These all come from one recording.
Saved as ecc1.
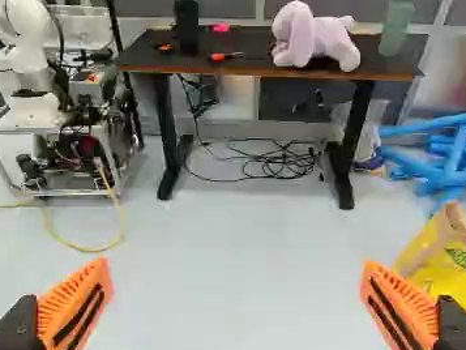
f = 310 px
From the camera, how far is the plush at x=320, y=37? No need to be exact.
Its depth is about 106 cm.
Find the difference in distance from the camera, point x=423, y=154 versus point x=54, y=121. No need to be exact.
About 57 cm.
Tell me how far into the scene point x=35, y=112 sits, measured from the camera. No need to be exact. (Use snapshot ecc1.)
The camera is 126 cm from point x=35, y=112.
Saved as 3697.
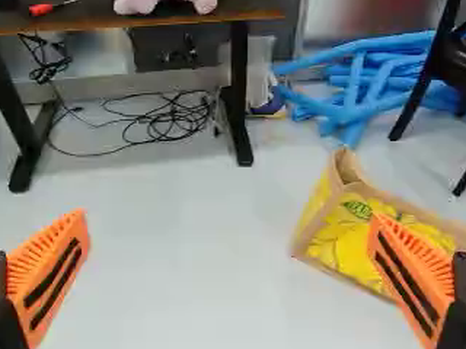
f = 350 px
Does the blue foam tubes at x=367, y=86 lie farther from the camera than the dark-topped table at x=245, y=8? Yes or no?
Yes.
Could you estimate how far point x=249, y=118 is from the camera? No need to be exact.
Somewhere near 167 cm.
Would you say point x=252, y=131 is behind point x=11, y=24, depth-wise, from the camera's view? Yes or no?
Yes.
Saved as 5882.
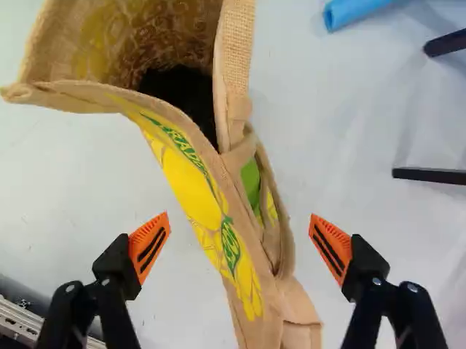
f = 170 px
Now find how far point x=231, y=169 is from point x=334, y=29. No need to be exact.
Just about 50 cm.
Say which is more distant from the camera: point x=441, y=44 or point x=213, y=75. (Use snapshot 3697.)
Probably point x=213, y=75.
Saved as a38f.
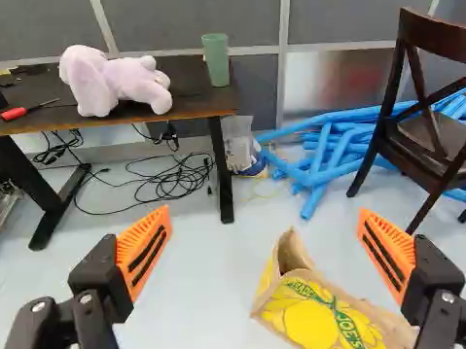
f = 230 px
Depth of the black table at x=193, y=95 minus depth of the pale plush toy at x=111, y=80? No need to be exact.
by 13 cm
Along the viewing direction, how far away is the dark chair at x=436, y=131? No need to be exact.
About 67 cm.
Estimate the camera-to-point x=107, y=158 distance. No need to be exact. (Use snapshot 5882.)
Approximately 40 cm.
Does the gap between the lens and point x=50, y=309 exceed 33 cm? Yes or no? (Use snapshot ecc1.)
No.
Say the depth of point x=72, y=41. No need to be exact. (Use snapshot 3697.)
Roughly 155 cm from the viewpoint.
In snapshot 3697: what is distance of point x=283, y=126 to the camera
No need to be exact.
About 163 cm from the camera.
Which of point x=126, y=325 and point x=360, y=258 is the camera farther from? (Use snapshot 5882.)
That's point x=360, y=258.
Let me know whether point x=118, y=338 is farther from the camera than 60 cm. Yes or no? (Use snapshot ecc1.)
Yes.
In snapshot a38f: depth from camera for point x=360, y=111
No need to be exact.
About 145 cm from the camera.
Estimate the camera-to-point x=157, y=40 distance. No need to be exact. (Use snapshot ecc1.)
About 137 cm.
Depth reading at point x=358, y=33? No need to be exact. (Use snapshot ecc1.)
Its depth is about 159 cm.
